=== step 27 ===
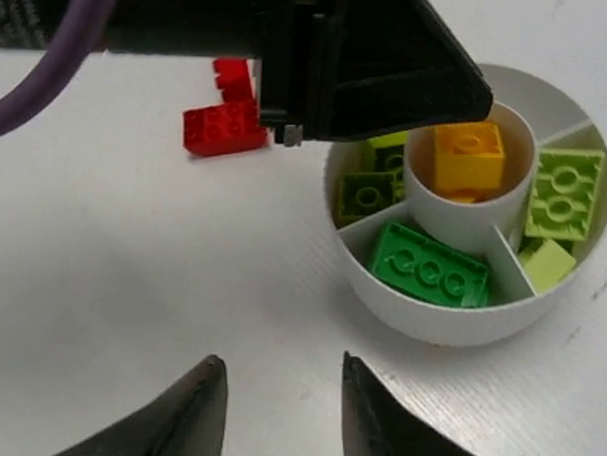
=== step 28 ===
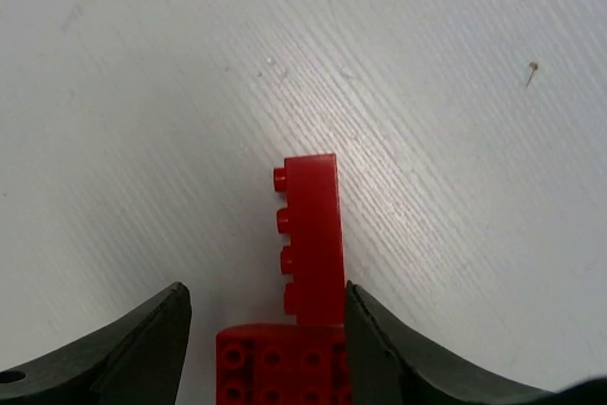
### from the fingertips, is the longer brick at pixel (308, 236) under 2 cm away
no

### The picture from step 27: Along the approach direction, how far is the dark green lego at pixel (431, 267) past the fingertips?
~13.2 cm

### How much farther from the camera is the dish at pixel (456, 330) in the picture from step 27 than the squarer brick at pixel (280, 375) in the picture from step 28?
11.4 cm

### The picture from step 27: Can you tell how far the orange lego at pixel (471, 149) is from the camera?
~28.4 cm

